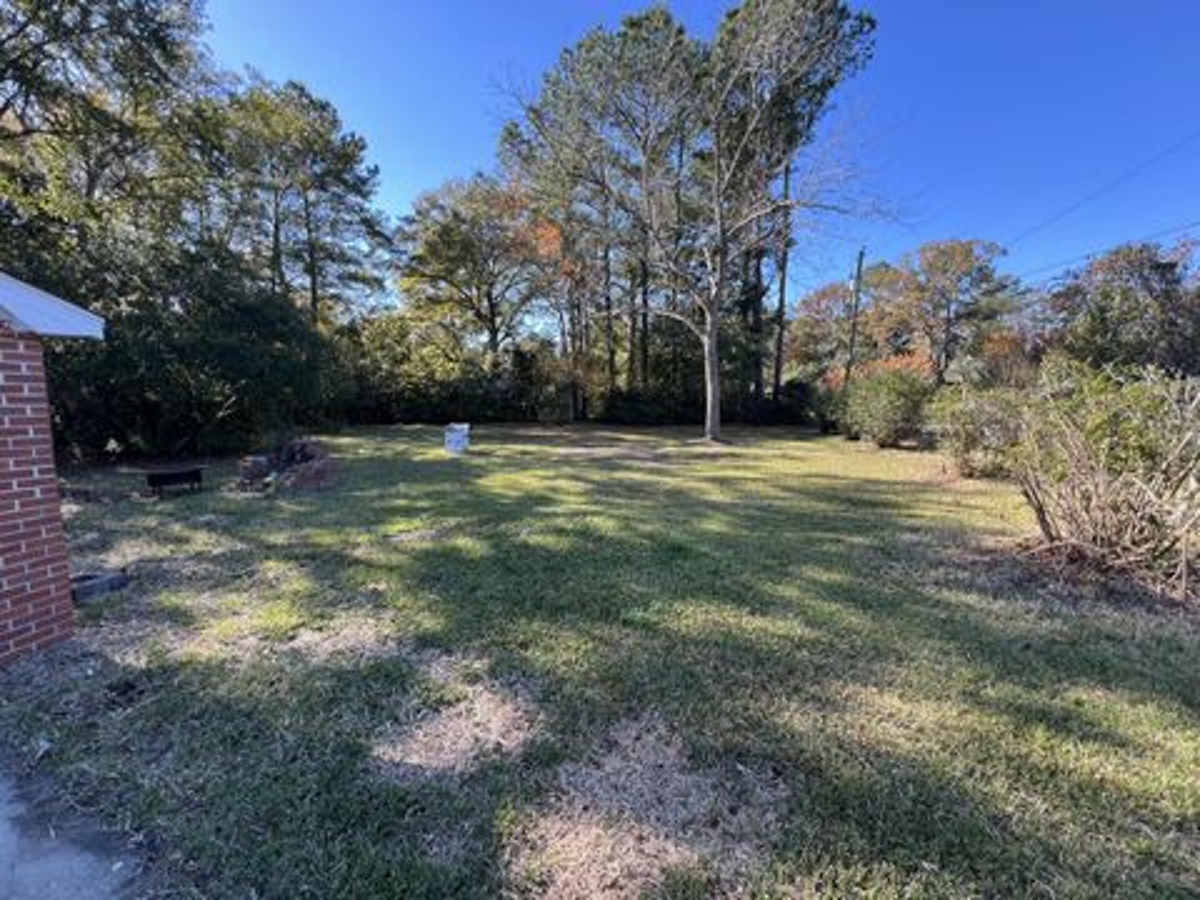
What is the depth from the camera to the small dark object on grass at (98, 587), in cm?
375.3
